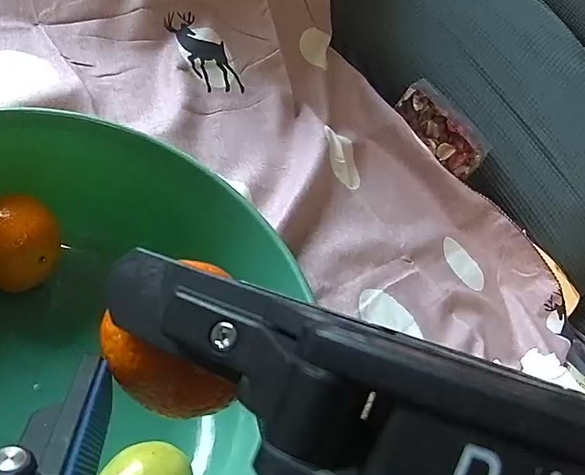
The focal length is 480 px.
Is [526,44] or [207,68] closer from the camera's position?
[207,68]

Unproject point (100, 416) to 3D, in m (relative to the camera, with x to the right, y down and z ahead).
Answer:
(-0.040, 0.039, 0.091)

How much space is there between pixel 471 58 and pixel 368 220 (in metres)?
0.315

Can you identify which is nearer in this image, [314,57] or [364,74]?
[314,57]

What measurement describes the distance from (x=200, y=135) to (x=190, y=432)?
240mm

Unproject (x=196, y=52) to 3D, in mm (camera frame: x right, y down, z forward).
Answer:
(-85, -176, 418)

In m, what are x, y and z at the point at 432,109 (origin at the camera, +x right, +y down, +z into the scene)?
(0.172, -0.150, 0.536)

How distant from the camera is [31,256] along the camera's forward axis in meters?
0.185

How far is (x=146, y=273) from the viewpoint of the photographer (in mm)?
97

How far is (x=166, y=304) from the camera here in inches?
3.61

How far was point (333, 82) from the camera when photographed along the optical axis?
0.560 metres

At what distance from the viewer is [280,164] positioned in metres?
0.411

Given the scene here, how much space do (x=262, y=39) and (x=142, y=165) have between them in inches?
12.76

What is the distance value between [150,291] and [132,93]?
307 mm

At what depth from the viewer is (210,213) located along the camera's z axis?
0.712 feet

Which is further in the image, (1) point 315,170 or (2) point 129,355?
(1) point 315,170

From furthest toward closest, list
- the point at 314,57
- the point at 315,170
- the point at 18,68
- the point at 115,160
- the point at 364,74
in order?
1. the point at 364,74
2. the point at 314,57
3. the point at 315,170
4. the point at 18,68
5. the point at 115,160

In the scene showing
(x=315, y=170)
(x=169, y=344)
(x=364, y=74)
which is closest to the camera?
(x=169, y=344)

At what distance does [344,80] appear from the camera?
56.9 centimetres

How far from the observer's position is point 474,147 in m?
0.531

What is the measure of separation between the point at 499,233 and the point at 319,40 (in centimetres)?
32.3

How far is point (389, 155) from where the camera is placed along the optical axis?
1.842ft
